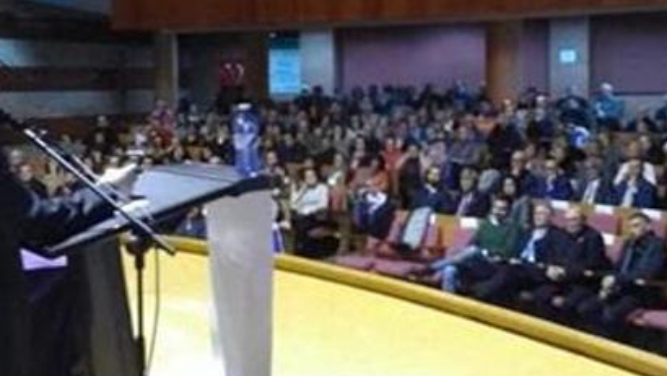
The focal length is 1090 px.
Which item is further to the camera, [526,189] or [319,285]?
[526,189]

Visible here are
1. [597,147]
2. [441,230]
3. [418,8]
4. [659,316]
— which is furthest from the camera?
[418,8]

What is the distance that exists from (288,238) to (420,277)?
148cm

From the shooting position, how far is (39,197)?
1891mm

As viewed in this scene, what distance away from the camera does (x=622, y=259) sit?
525 centimetres

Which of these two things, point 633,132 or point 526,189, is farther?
point 633,132

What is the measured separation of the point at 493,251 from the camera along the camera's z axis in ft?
19.1

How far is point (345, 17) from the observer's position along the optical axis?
12309 mm

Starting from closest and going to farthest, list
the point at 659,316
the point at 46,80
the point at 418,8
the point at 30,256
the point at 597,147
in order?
the point at 30,256, the point at 659,316, the point at 597,147, the point at 418,8, the point at 46,80

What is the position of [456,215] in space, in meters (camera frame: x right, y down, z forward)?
(0.76, 0.17, 6.70)

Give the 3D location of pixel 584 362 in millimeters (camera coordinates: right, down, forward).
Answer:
(867, 598, 3768)

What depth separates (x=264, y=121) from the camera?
11370 mm

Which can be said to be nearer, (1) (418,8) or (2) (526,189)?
(2) (526,189)

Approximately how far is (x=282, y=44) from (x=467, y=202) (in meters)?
11.3

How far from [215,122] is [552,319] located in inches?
261

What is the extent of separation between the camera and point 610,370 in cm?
365

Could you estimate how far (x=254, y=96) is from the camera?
15.0 m

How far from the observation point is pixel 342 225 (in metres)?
7.13

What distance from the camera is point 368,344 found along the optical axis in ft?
13.5

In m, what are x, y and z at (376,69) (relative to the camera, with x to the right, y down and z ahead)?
(0.66, -1.82, 16.54)

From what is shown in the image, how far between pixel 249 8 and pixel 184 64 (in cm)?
531

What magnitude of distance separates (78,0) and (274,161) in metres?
8.31

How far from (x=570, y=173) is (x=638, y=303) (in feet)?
7.98
